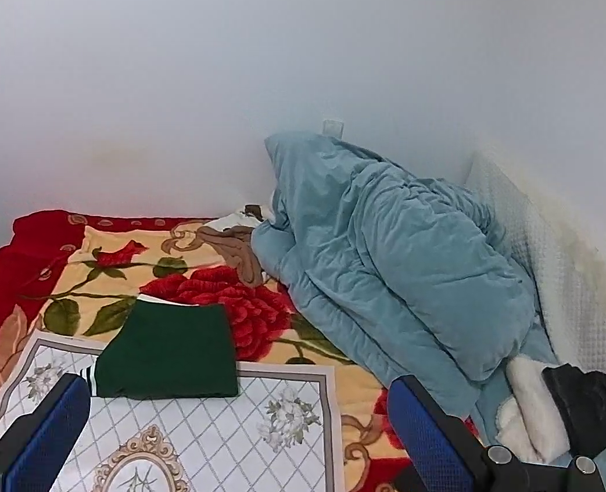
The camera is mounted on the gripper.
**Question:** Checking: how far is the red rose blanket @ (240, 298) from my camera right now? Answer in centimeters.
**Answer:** Somewhere near 106.6 centimeters.

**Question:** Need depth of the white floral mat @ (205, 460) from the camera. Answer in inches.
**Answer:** Around 25.1 inches.

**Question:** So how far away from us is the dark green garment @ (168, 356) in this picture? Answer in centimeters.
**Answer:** Looks like 84.3 centimeters.

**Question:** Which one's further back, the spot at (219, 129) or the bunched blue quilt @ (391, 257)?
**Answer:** The spot at (219, 129) is further away.

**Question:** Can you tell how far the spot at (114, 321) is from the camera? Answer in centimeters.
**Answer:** Depth: 91.7 centimeters.

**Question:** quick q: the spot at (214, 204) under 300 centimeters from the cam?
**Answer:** Yes.

